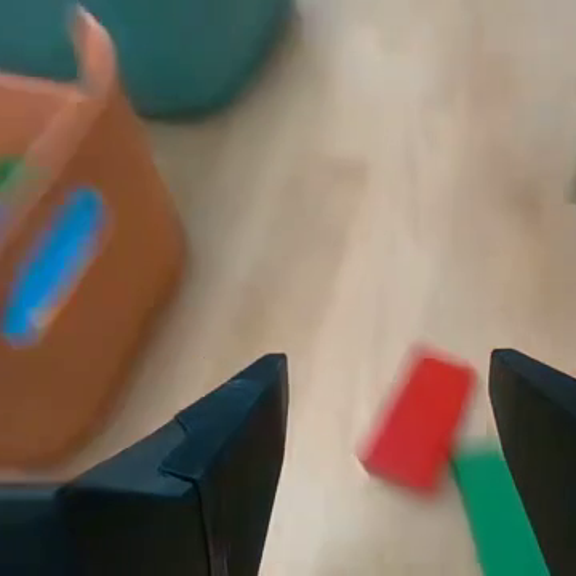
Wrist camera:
| breadth of the red block at <405, 456> | 2.9 cm |
| the green bar at <498, 520> z-depth | 19.0 cm |
